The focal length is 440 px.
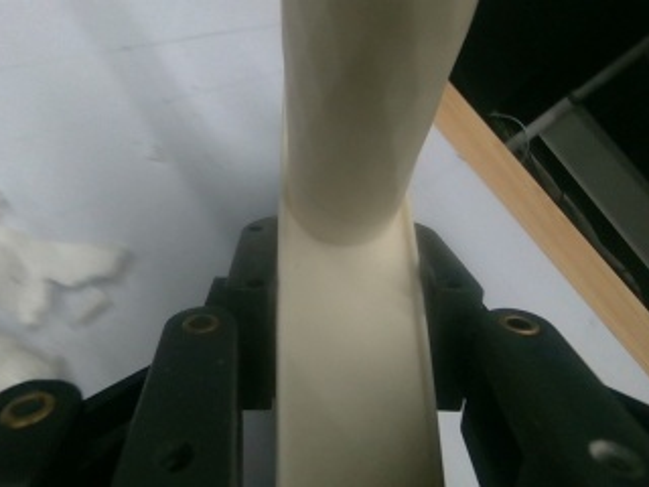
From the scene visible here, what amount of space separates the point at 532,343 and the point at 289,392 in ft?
0.131

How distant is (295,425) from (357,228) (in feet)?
0.131

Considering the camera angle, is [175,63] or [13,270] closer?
[13,270]

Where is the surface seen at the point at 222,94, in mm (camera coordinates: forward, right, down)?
(200, -47, -69)

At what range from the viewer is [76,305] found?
5.01 inches

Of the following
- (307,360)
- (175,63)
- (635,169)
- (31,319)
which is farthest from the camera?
(635,169)

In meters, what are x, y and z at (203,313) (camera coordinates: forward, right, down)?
(0.074, -0.021, 0.012)

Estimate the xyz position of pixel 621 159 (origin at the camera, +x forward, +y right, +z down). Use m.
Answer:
(1.390, 0.905, -0.257)

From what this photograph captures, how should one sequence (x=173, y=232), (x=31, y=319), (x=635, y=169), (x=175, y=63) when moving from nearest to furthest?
(x=31, y=319) → (x=173, y=232) → (x=175, y=63) → (x=635, y=169)

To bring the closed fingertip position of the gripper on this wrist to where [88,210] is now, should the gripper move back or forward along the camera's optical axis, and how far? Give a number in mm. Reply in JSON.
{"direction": "forward", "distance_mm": 30}

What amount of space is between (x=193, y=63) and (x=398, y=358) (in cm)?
17.5

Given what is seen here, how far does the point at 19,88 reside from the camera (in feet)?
0.496

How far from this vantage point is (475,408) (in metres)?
0.074

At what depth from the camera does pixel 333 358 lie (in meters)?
0.080

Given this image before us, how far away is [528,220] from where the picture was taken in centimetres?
30.5

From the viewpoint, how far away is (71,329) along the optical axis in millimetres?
124

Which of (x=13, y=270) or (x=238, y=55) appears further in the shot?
(x=238, y=55)

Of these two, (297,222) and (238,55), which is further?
(238,55)

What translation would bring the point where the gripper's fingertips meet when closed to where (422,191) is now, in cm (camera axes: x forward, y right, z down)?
(12.8, 5.0, -3.4)

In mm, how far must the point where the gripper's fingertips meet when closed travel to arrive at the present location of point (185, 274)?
63

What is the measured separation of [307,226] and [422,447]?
47mm

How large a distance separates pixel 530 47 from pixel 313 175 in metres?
1.592

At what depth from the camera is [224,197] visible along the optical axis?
0.569 ft

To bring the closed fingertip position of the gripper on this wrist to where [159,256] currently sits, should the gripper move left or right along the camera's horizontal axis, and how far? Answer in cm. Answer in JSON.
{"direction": "left", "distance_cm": 5.9}

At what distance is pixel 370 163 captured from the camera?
0.258 ft

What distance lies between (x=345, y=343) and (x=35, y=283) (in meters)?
0.099

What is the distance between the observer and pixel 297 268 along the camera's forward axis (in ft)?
0.295
